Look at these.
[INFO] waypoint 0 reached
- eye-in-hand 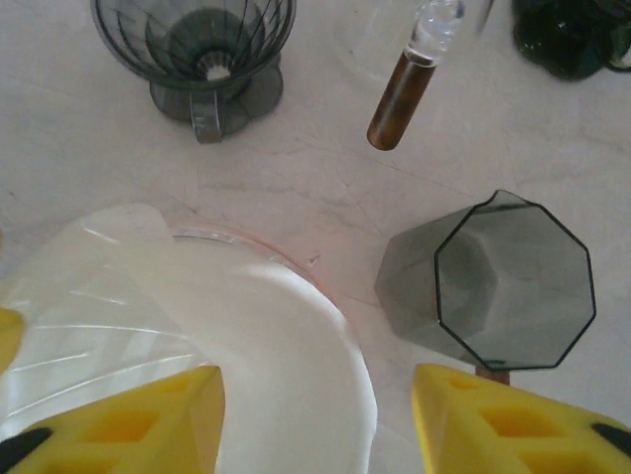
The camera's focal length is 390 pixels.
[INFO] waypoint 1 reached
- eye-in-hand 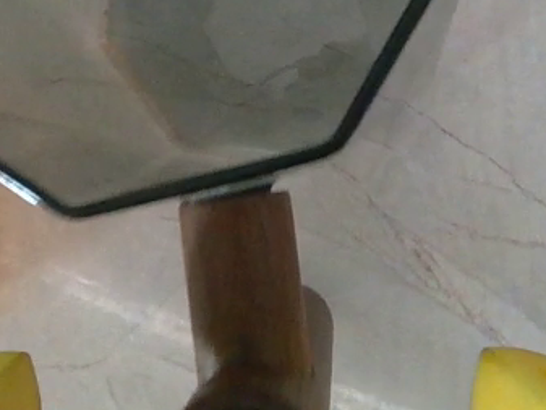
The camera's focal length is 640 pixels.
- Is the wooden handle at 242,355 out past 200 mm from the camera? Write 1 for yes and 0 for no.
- 0
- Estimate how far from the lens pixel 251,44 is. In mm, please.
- 161 mm
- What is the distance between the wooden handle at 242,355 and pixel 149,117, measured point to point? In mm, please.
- 97 mm
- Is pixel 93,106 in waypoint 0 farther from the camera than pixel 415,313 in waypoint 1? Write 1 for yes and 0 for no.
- 1
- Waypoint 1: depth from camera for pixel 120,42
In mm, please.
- 167 mm
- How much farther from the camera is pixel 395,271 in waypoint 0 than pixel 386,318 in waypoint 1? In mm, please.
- 72 mm
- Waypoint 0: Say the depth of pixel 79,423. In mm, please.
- 65 mm
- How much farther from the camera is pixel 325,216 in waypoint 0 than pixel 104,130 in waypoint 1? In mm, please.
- 107 mm
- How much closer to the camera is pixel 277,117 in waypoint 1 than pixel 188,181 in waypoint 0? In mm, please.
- 109 mm
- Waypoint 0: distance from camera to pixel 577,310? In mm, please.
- 189 mm
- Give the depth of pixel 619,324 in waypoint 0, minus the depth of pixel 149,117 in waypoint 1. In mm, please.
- 122 mm
